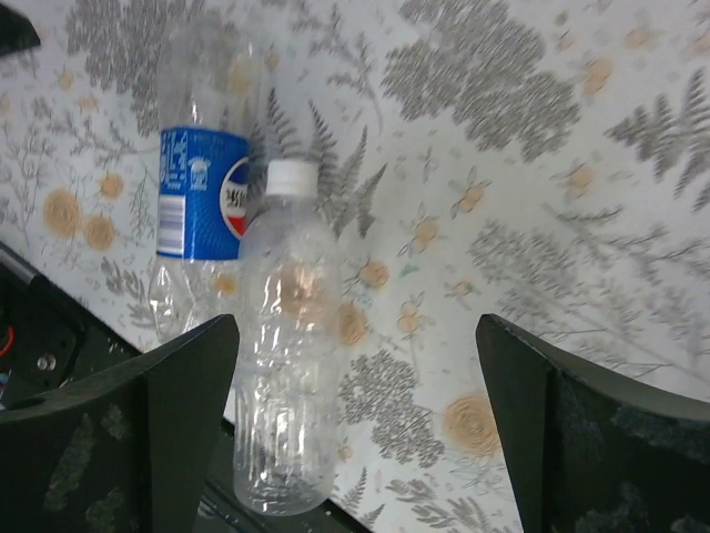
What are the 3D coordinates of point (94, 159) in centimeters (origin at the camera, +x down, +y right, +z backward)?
(-8.8, -20.8, -33.9)

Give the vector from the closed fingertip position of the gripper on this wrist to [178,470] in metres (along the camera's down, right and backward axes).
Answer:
(0.029, -0.042, 0.045)

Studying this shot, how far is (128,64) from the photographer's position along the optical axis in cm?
32.4

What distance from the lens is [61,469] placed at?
0.065m

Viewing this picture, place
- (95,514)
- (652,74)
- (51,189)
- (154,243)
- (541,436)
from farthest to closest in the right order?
(51,189)
(154,243)
(652,74)
(541,436)
(95,514)

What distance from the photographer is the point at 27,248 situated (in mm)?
365

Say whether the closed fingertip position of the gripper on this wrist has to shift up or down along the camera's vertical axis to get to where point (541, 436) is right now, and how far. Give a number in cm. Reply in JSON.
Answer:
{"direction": "down", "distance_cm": 1.8}

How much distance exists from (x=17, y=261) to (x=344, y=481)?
0.329 metres

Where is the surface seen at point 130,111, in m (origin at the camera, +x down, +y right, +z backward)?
(-0.121, -0.174, -0.327)

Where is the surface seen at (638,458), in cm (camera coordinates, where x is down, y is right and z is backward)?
(2.7, 4.1, -6.3)

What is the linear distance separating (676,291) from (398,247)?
16.0 cm

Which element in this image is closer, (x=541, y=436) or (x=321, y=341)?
(x=541, y=436)

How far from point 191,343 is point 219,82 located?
250 millimetres

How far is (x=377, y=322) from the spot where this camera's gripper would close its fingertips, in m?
0.141

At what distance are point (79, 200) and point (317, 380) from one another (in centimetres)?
24.6

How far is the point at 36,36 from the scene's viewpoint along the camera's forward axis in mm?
187

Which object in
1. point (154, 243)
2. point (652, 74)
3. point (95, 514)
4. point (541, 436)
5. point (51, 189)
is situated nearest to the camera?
point (95, 514)

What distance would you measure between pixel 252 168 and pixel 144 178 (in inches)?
3.60

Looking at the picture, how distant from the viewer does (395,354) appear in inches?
11.31

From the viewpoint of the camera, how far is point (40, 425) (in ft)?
0.202

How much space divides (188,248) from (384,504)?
21.5 centimetres

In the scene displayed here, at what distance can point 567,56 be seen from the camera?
0.246 meters

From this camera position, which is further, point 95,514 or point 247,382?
point 247,382

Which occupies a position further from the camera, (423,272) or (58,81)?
(58,81)

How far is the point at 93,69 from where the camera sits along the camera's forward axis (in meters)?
0.332

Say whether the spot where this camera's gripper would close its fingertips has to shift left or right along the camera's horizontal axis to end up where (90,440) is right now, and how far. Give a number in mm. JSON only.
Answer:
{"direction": "left", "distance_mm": 43}

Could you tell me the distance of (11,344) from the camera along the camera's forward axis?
0.369m
